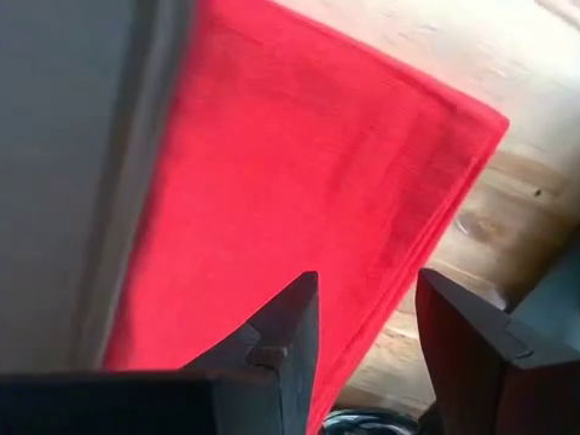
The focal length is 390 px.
> Between the point at 541,222 and the point at 382,105, what's the distance?
(A) 4.7cm
(B) 9.2cm
(C) 2.4cm
(D) 1.2cm
(B) 9.2cm
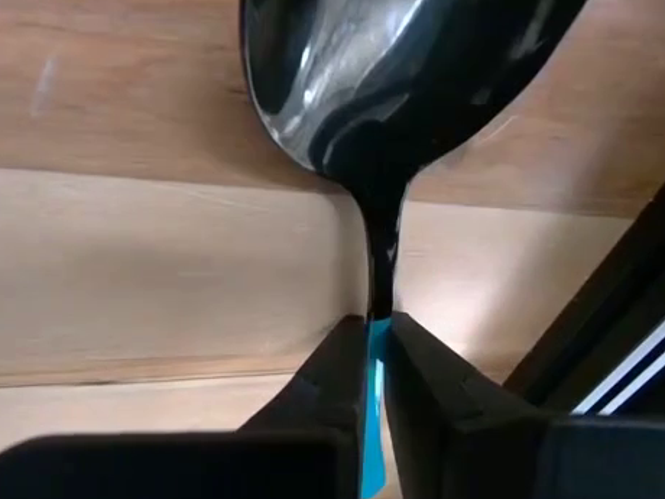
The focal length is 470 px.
> Between the point at 25,294 and the point at 652,213, what's the distance?
(A) 6.3cm
(B) 25.3cm
(C) 12.7cm
(C) 12.7cm
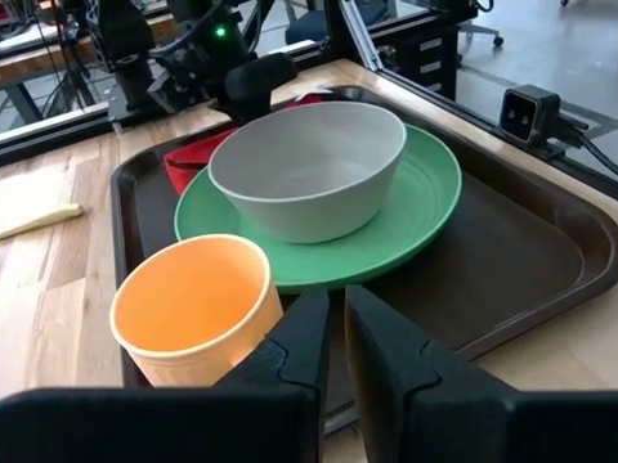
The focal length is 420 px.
> Between the point at 550,61 and the point at 488,52, what's the distance?
(A) 76.4cm
(B) 26.2cm
(C) 15.3cm
(D) 44.7cm
(D) 44.7cm
